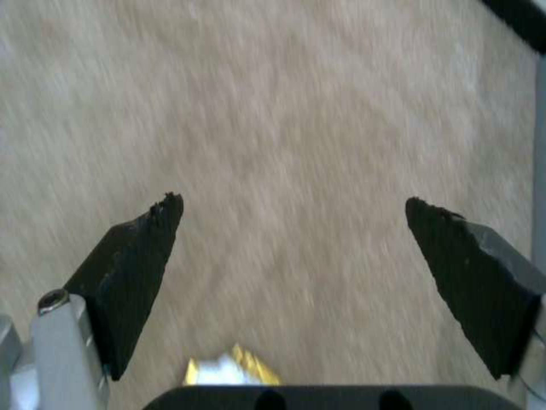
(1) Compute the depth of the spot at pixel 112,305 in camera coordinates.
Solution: 7.2 cm
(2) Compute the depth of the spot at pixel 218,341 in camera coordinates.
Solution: 23.2 cm
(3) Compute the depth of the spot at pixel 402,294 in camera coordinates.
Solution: 29.9 cm
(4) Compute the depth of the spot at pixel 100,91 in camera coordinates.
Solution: 26.7 cm
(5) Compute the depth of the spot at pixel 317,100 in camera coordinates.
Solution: 34.9 cm
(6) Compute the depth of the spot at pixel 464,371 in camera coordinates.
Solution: 29.1 cm
